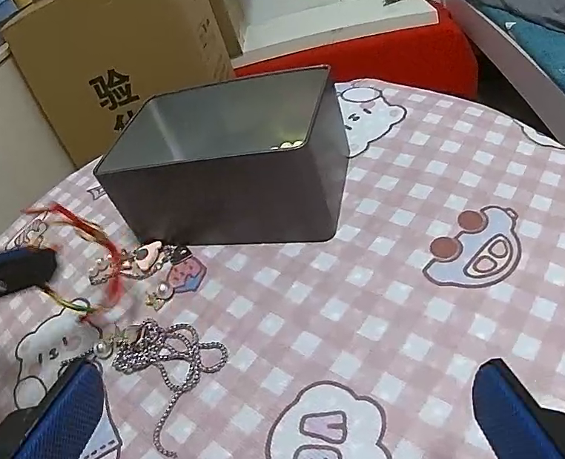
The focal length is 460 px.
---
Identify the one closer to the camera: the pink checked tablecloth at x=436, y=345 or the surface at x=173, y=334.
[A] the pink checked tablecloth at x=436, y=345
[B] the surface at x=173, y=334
A
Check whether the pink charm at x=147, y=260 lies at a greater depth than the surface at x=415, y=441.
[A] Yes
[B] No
A
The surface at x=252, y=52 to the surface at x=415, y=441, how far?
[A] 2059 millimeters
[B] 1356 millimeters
B
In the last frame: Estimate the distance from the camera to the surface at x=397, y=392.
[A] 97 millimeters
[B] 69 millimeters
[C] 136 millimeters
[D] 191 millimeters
D
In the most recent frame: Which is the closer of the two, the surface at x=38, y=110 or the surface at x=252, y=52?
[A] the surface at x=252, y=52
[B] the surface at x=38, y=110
B
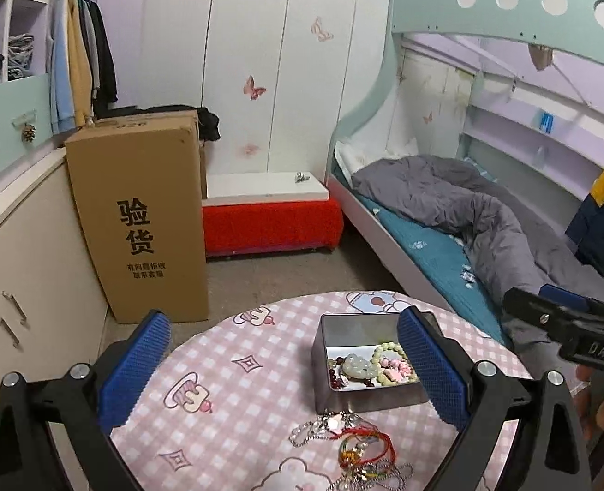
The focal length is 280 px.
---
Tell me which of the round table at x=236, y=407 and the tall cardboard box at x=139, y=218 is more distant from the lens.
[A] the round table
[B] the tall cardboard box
B
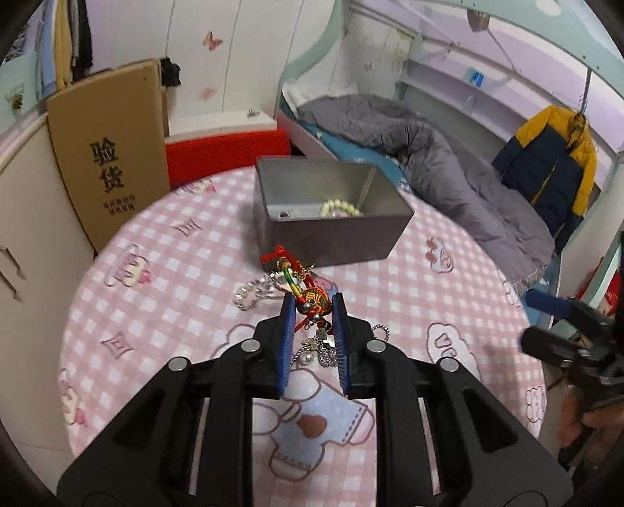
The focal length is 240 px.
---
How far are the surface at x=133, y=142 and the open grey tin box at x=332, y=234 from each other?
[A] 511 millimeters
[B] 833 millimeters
B
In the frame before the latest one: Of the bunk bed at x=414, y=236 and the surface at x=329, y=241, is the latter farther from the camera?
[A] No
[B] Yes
B
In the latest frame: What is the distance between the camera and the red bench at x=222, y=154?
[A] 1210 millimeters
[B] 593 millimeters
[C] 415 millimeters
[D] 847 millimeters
A
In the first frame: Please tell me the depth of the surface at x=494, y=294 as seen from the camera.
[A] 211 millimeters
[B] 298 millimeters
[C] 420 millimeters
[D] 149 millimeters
A
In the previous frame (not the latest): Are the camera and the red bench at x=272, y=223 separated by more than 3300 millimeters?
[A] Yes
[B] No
B
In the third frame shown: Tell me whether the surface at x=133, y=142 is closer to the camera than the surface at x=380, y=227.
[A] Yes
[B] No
B
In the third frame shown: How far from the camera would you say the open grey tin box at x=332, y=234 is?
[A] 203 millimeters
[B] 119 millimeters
A
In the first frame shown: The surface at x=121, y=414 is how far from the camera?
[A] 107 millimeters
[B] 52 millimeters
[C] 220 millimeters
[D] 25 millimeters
C
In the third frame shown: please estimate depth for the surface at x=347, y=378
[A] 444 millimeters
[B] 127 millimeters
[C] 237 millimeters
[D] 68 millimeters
D
